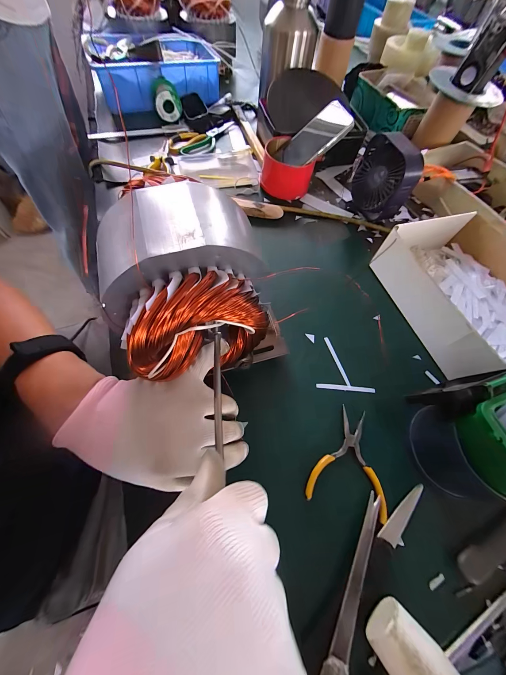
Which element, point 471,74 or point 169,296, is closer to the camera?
point 169,296

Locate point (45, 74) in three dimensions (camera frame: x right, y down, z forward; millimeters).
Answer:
(-456, -577, 542)

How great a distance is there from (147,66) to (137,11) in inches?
8.26

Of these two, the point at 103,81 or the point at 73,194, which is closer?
the point at 103,81

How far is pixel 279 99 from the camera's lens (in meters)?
0.597

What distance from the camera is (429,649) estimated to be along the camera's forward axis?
197 millimetres

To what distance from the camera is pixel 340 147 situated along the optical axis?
1.762 ft

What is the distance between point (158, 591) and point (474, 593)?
0.329 m

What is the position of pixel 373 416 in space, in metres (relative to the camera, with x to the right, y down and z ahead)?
(0.156, 0.103, 0.321)

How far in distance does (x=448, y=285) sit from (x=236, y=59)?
2.849 ft

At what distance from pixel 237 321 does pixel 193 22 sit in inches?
36.50

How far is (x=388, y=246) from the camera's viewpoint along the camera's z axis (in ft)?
1.276

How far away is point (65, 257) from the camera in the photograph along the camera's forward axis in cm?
87.5

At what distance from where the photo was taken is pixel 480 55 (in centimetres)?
46.2

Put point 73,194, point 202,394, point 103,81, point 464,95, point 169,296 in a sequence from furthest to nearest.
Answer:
point 73,194 > point 103,81 > point 464,95 > point 202,394 > point 169,296

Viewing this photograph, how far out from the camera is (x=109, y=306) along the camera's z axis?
0.630ft

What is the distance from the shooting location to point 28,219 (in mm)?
1354

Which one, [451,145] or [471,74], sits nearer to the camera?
[471,74]

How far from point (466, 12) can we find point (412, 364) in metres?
1.679

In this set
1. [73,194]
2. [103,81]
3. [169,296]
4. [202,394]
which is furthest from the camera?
[73,194]

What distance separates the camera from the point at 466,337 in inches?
12.01

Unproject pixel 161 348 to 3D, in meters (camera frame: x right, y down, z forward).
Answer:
(-0.067, 0.008, 0.179)

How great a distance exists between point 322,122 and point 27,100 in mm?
645
